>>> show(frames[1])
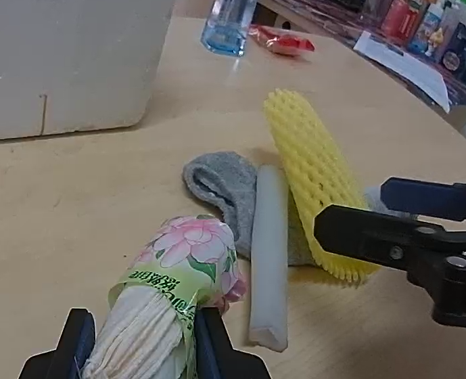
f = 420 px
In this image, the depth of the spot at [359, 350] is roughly 187 mm.
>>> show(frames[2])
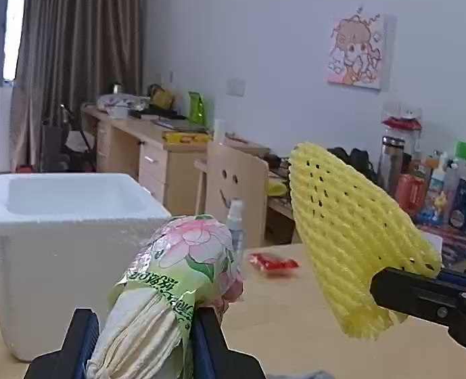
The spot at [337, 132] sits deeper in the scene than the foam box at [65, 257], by 1361 mm.
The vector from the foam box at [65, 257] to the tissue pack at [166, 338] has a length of 292 mm.
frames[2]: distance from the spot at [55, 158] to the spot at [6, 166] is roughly 661 mm
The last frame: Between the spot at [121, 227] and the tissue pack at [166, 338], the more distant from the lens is the spot at [121, 227].
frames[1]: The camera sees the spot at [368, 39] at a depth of 832 mm.
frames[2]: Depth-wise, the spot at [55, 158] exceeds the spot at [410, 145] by 1818 mm.
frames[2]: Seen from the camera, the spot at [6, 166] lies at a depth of 3385 mm.
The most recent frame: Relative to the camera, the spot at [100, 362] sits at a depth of 88 mm.
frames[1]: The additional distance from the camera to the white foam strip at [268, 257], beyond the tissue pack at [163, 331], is 95 mm.
